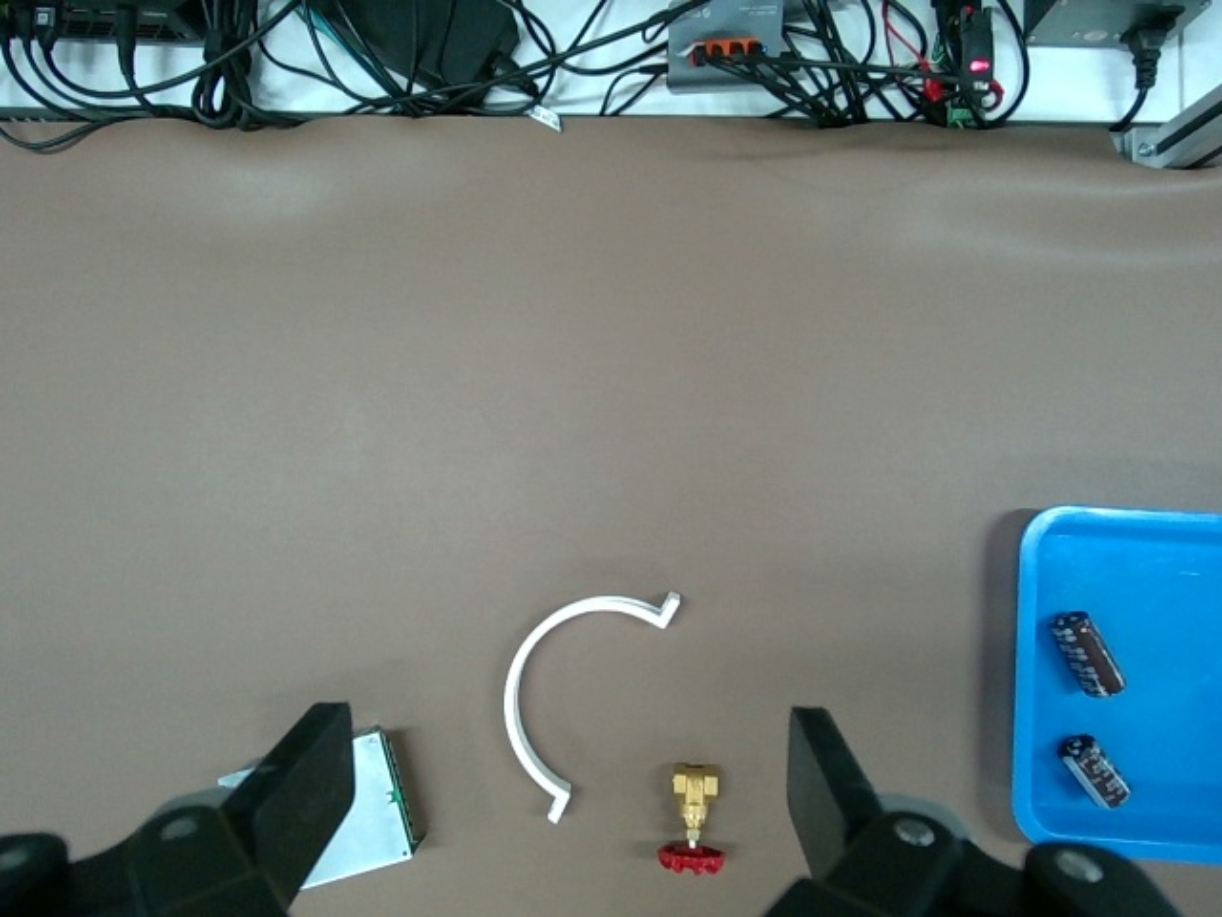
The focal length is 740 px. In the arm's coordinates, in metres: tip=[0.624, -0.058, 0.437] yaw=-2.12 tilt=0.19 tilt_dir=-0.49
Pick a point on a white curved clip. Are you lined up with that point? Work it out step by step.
White curved clip: pixel (558, 788)
Going straight down, the gripper lands at: (612, 600)
Offset right in the image ≈ -0.045 m
Offset up in the image ≈ -0.143 m
Image right, in the arm's axes = (cos(yaw), sin(yaw)) = (cos(-2.12), sin(-2.12)) = (-0.522, -0.853)
Image up, in the arm's axes = (-sin(yaw), cos(yaw)) = (0.853, -0.522)
Move = offset right × image right + offset up × image up = -0.045 × (-0.522, -0.853) + (-0.143) × (0.853, -0.522) = (-0.098, 0.113) m
Target = tip + move = (0.624, -0.058) + (-0.098, 0.113) = (0.526, 0.055) m
Distance to move = √((-0.098)² + 0.113²) = 0.150 m
Lined up (within 0.02 m)? 0.150 ≥ 0.02, so no
